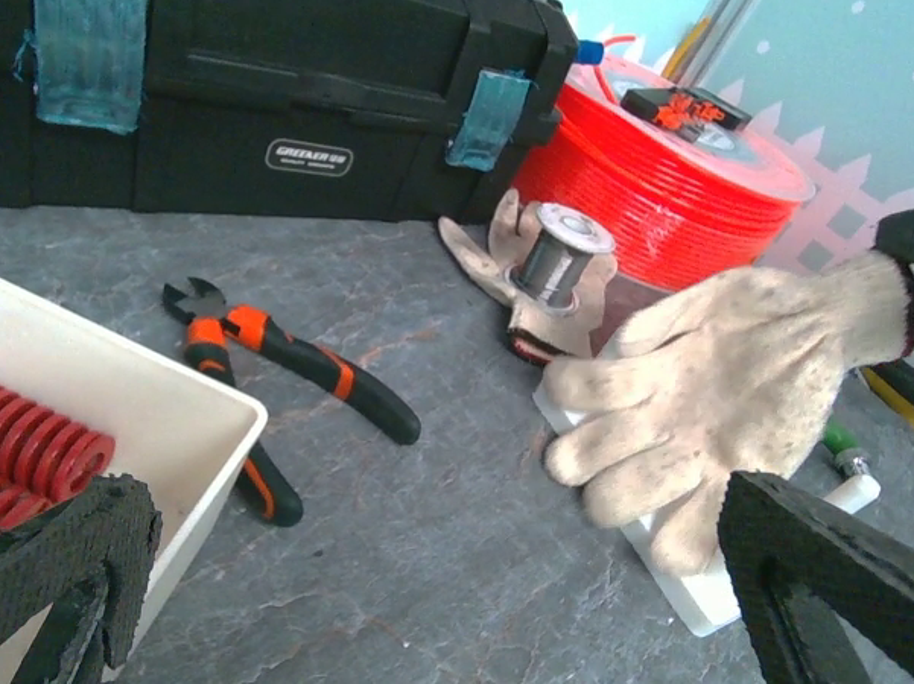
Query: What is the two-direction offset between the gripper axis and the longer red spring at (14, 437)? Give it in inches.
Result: left by 6.1 inches and down by 2.2 inches
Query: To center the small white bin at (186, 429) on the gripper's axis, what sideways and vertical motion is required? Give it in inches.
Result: left by 3.8 inches and down by 2.3 inches
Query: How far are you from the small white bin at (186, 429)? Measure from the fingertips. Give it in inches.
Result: around 6.2 inches
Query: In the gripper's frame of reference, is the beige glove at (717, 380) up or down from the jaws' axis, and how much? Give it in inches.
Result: down by 3.6 inches
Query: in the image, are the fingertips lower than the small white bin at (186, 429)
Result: yes
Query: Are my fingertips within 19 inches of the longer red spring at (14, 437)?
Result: yes
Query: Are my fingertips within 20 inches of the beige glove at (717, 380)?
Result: yes
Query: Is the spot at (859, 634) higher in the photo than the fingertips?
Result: no
